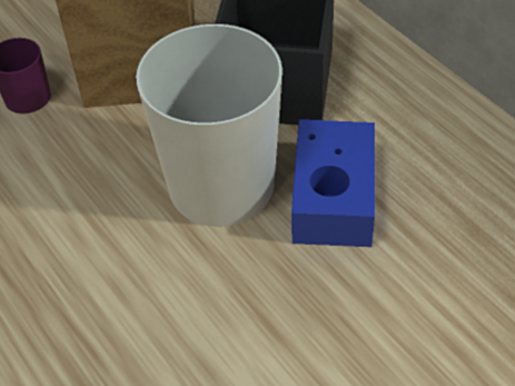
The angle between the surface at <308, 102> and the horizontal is 90°.
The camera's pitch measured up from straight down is 39°.
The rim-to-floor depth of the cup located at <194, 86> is 81 millimetres.
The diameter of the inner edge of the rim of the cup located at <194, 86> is 67 millimetres.
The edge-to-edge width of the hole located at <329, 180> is 21 millimetres.
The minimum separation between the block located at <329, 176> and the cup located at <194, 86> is 10 millimetres.
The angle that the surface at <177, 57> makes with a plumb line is 4°.
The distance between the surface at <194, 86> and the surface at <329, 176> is 87 millimetres.
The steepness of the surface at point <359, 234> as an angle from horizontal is 90°.
